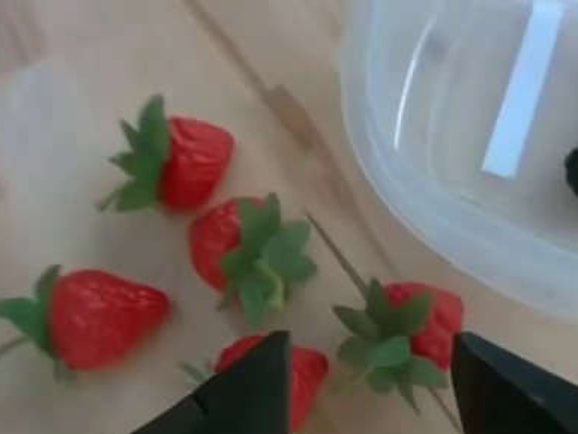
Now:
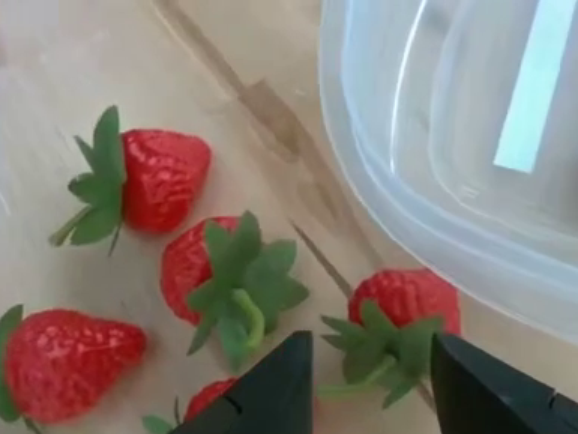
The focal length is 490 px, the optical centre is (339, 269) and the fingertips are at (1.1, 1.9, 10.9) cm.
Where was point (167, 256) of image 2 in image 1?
[195, 227]
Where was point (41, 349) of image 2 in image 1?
[84, 300]
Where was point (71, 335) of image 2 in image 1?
[107, 292]
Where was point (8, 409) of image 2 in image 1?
[51, 352]
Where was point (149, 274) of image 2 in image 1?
[177, 242]
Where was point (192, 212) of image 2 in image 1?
[216, 192]
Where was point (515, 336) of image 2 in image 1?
[490, 304]
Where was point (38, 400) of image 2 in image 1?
[77, 346]
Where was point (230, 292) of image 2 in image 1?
[252, 261]
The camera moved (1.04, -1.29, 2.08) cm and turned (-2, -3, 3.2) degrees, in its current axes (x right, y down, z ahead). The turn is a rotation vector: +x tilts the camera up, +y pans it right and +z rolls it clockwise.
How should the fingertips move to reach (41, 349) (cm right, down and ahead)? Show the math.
Match in image 1: (84, 300)
Lens distortion: small
With the camera's turn undone = (84, 300) rotated by (2, 3, -3.2) degrees = (118, 295)
Disparity in x = 118 - 41 = 77 px
Pixels from centre = 118 - 339 = -221 px
Depth = (focal length · move right - pixels from centre · move ahead) / disparity = (490 · 1.04 - (-221) · 2.08) / 77 = (509.6 - (-459.68)) / 77 = 969.28 / 77 = 12.6 cm
Right of the camera = (x - centre x) · depth / focal length = (41 - 339) · 12.6 / 490 = -7.7 cm
Down from the camera = (y - centre y) · depth / focal length = (349 - 269) · 12.6 / 490 = 2.1 cm
From the fingertips = (right, down, depth) - fingertips = (-7.7, 2.1, 12.6) - (1.1, 1.9, 10.9) = (-8.8, 0.2, 1.7) cm
Between the fingers? no
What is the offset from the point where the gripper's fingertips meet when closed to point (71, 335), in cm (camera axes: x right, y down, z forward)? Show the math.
Match in image 1: (107, 292)
Lens distortion: small
With the camera's turn undone = (107, 292) rotated by (2, 3, -3.2) degrees = (139, 286)
Disparity in x = 139 - 71 = 68 px
Pixels from centre = 139 - 339 = -200 px
Depth = (focal length · move right - pixels from centre · move ahead) / disparity = (490 · 1.04 - (-200) · 2.08) / 68 = (509.6 - (-416)) / 68 = 925.6 / 68 = 13.6 cm
Right of the camera = (x - centre x) · depth / focal length = (71 - 339) · 13.6 / 490 = -7.4 cm
Down from the camera = (y - centre y) · depth / focal length = (335 - 269) · 13.6 / 490 = 1.8 cm
From the fingertips = (right, down, depth) - fingertips = (-7.4, 1.8, 13.6) - (1.1, 1.9, 10.9) = (-8.5, -0.1, 2.7) cm
Between the fingers? no
